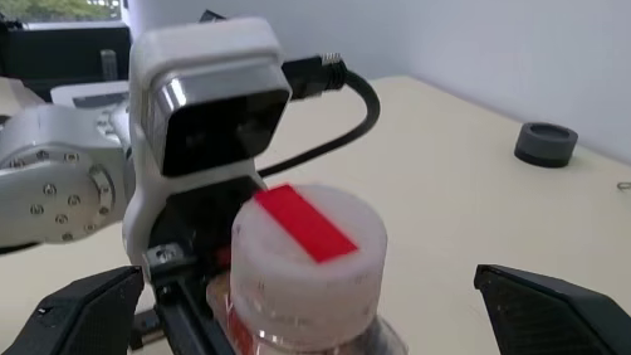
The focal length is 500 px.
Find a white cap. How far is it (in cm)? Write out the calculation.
Pixel: (306, 246)
Opposite edges: (232, 264), (381, 270)
Apparent size = sqrt((381 - 232)^2 + (270 - 264)^2) = 149 px
Physical size ≈ 3.8 cm
Distance = focal length * physical size / apparent size = 500 * 3.8 / 149 = 12.8 cm
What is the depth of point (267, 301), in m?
0.124
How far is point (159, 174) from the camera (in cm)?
18.8
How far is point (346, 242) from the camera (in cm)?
12.4
